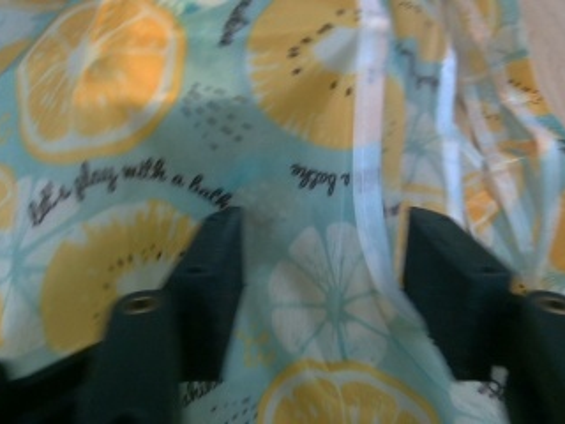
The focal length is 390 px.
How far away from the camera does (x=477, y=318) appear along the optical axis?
0.234ft

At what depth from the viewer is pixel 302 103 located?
0.440 feet

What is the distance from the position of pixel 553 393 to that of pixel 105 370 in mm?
62

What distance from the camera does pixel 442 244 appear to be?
0.083 meters

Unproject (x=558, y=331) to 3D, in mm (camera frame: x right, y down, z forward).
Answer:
(43, 19, 59)

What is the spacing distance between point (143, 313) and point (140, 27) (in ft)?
0.442

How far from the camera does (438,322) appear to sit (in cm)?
8.3

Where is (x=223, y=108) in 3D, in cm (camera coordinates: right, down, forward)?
(-2.1, -3.7, 13.6)

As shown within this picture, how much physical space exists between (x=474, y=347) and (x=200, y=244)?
0.195ft

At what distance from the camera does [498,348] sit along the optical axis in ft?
0.240

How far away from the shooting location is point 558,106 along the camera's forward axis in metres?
0.223

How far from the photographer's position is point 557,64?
0.238 metres

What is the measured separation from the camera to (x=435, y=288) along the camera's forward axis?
0.274 ft

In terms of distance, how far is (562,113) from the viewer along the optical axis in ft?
0.724

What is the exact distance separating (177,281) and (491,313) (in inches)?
2.33

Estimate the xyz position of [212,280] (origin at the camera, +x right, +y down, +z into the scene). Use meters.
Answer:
(-0.013, 0.013, 0.073)
